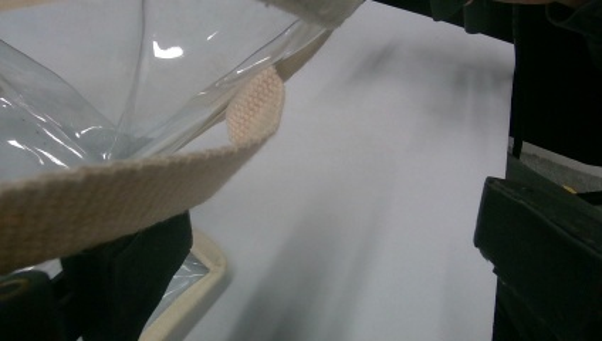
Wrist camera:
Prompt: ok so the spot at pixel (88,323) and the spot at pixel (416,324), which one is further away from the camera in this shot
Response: the spot at pixel (416,324)

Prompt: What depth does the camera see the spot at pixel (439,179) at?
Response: 23.0 cm

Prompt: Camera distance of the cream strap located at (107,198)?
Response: 5.1 cm

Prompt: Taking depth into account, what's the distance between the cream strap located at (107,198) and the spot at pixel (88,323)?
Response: 2.9 cm

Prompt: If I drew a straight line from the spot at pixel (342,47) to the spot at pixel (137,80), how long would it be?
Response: 23.4 cm

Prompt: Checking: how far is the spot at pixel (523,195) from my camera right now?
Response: 7.2 cm

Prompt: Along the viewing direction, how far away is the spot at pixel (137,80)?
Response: 26.5 cm

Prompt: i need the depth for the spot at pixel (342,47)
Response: 37.5 cm

